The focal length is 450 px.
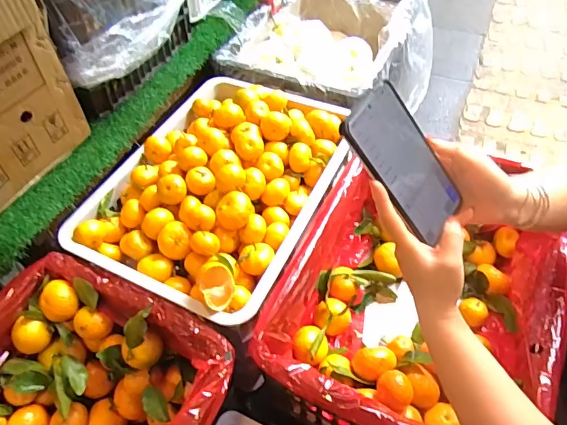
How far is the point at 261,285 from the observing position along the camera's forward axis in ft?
2.029

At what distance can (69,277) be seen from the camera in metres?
0.643

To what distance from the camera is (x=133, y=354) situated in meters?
0.610

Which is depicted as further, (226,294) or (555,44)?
(555,44)

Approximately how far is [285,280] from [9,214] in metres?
0.384

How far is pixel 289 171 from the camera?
76.3 cm

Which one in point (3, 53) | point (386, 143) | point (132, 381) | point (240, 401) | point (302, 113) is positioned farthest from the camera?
point (302, 113)

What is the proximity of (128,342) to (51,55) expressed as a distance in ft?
1.312

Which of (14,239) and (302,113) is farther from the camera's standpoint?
(302,113)

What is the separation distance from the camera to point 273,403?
0.763m

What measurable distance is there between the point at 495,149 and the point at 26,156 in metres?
1.022

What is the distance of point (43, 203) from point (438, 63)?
1.157 metres

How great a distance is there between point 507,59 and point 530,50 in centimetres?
9.1

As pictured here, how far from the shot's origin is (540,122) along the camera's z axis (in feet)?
3.857

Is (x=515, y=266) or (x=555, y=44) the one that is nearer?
(x=515, y=266)

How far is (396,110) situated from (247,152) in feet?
1.103

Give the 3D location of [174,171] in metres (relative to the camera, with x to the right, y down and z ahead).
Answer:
(-0.173, -0.064, 0.719)

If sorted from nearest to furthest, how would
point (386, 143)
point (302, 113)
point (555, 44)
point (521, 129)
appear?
point (386, 143)
point (302, 113)
point (521, 129)
point (555, 44)

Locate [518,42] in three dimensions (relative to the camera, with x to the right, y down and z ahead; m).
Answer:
(0.731, -0.529, 1.409)

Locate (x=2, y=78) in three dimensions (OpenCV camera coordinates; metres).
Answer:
(-0.349, -0.166, 0.562)

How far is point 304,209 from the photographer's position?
698 mm

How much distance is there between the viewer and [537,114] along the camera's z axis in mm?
1194

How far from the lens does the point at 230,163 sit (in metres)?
0.698
